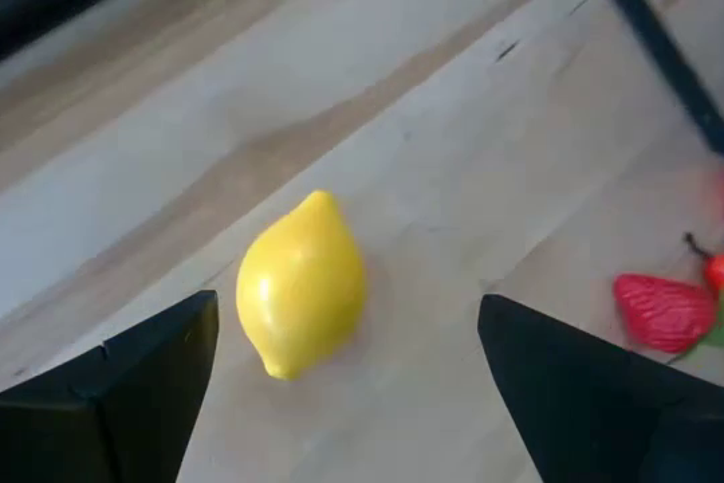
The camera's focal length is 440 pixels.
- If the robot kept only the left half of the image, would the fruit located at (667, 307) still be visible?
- no
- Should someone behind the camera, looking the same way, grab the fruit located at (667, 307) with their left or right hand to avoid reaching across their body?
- right
